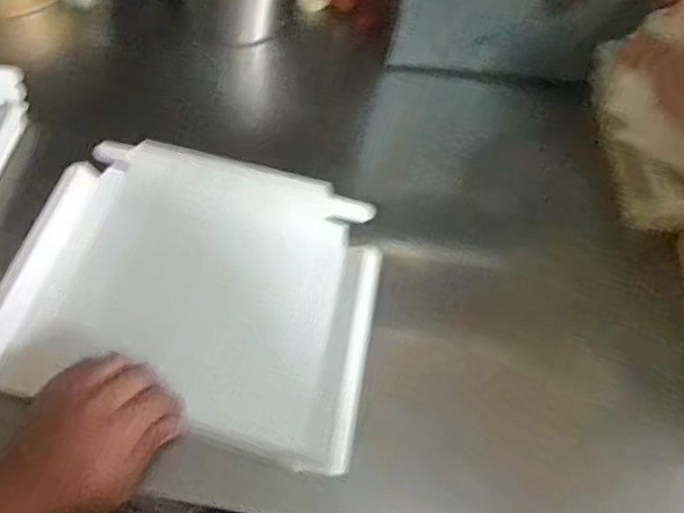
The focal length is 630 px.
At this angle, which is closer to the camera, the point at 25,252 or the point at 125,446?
the point at 125,446

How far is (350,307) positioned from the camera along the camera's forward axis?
1.996 ft

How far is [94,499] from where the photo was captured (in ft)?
1.51

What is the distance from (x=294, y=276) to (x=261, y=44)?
41.1 cm

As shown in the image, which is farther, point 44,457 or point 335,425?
point 335,425

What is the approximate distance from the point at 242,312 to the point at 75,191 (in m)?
0.21

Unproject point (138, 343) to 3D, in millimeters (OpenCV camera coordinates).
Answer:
(-193, 81, 583)

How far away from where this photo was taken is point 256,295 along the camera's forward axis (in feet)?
2.08

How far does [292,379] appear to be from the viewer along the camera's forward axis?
0.58m

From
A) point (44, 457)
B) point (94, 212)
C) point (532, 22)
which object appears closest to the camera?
point (44, 457)

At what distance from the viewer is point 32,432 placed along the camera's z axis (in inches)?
17.94

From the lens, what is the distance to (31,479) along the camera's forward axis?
440mm

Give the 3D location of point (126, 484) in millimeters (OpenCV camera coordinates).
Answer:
(-164, 169, 479)

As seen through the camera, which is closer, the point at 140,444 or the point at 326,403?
the point at 140,444

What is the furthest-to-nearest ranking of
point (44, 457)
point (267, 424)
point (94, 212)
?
point (94, 212) > point (267, 424) > point (44, 457)

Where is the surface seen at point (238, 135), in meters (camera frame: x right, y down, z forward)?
(-0.164, -0.189, 0.962)

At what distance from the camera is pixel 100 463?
457 millimetres

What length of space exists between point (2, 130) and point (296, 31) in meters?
0.44

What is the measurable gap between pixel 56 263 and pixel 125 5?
1.532 feet

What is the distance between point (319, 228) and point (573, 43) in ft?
1.28

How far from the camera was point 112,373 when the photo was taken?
48.5 cm

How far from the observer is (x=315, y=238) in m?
0.66

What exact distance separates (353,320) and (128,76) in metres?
0.56
